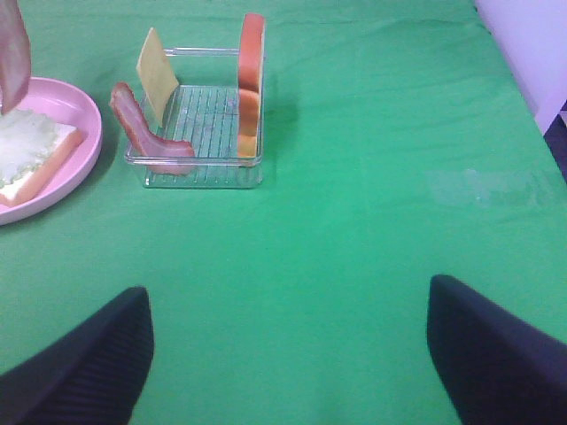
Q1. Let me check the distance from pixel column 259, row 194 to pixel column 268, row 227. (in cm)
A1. 4 cm

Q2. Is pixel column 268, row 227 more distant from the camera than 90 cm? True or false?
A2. False

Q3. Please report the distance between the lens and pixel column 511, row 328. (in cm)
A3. 9 cm

